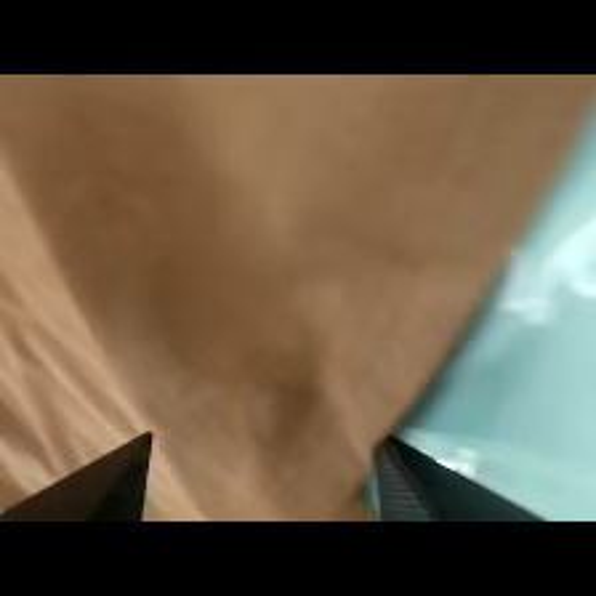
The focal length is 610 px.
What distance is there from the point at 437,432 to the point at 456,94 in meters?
0.082

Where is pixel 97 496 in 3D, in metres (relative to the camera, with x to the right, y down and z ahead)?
(-0.038, 0.039, 0.145)

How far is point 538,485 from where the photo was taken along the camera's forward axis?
0.144 m

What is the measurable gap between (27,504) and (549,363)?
0.391 ft

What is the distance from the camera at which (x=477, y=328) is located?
5.39 inches

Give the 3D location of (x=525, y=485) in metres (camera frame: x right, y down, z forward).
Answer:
(0.064, 0.037, 0.147)

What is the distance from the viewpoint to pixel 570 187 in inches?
4.48

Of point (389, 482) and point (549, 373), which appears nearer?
point (549, 373)

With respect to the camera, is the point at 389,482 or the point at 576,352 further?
the point at 389,482

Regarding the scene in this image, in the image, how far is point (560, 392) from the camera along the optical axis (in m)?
0.131

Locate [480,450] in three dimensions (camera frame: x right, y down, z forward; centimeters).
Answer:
(5.4, 2.9, 15.1)

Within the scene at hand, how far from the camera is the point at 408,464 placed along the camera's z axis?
0.551ft

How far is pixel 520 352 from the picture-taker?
13.3cm

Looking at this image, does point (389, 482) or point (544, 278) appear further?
point (389, 482)

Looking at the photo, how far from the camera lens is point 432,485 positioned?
154 millimetres

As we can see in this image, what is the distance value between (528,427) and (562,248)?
1.70 inches

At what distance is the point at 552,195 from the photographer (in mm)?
116

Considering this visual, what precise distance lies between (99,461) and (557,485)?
115 millimetres

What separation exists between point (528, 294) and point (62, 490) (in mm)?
114

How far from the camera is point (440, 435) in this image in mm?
156
